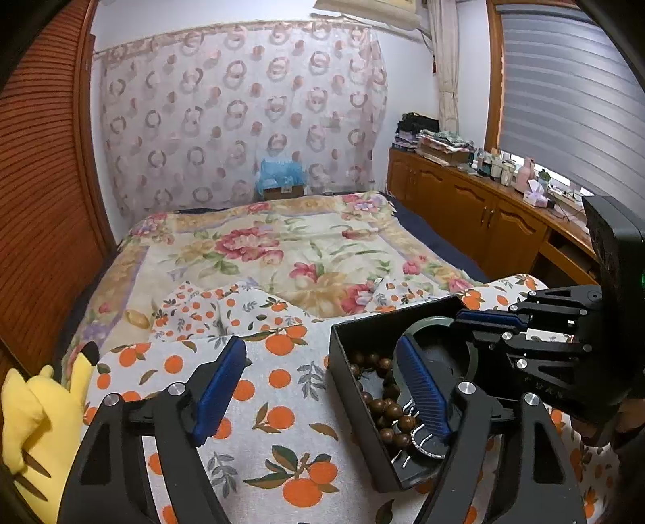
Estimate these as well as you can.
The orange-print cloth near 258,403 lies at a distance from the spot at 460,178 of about 1.670 m.
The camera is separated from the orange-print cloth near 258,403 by 0.183 m.
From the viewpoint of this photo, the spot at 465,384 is 0.071 m away.
